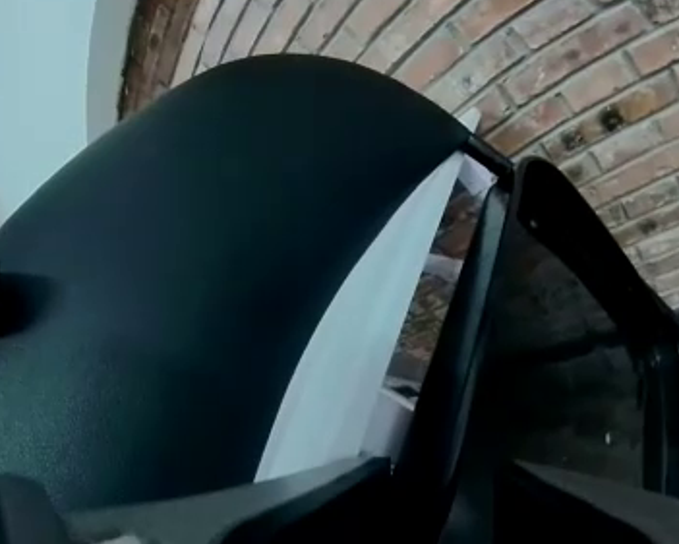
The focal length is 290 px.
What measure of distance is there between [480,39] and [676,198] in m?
0.435

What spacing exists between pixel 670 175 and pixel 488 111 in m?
0.339

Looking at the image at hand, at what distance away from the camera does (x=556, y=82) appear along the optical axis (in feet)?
1.063

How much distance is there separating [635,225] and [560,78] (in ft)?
1.029

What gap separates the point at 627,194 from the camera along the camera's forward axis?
0.349 metres

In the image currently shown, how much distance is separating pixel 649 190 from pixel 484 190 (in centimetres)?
33.4

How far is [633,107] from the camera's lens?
0.272 meters

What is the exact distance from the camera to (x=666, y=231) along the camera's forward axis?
0.334 m

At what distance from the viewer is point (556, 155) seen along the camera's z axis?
15.31 inches

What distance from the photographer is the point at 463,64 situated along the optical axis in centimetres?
38.2

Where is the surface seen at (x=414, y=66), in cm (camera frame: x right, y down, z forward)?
(9.8, -33.1, 42.1)

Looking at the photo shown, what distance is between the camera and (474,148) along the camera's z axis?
0.254 m

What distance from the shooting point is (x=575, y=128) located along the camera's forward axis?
346 mm

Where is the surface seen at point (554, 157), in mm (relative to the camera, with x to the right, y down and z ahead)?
(341, -208, 393)

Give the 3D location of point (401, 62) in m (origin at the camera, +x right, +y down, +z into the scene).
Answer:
(0.077, -0.338, 0.427)

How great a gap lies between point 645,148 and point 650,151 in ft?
0.043

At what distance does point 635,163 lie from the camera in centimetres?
31.4
